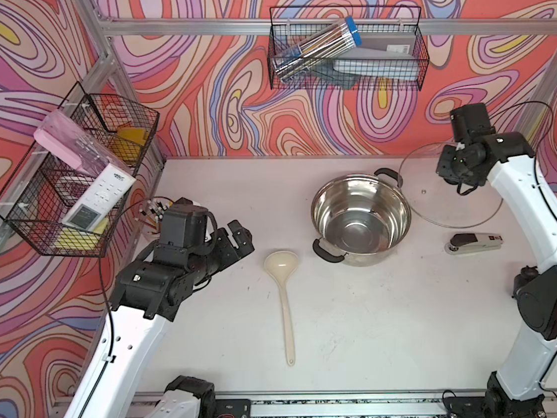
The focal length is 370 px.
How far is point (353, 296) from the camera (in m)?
0.921
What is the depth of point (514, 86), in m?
1.070
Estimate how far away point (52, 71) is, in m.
0.771
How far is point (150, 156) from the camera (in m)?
1.210
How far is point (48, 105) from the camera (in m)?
0.750
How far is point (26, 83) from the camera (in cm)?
70.2
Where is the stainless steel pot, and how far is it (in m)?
(359, 219), 1.068 m
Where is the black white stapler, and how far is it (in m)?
(459, 243), 0.969 m
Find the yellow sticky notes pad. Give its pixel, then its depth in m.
(66, 239), 0.737 m
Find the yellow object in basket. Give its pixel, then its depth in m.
(129, 140), 0.791 m
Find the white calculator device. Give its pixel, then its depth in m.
(97, 203), 0.701 m
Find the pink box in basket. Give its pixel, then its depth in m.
(68, 139), 0.721 m
